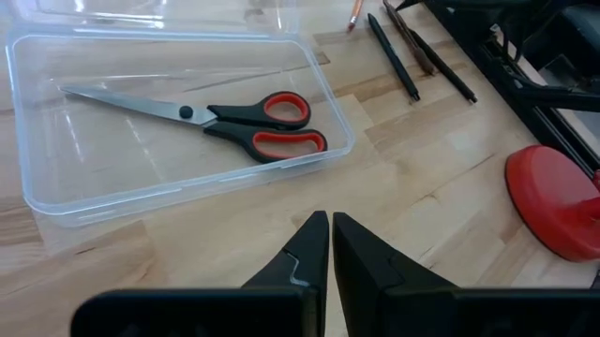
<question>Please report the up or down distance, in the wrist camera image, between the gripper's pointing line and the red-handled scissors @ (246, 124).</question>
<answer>Up: 5 mm</answer>
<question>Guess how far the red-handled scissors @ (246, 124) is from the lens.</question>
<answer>259 mm</answer>
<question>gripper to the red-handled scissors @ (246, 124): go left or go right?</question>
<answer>Left</answer>
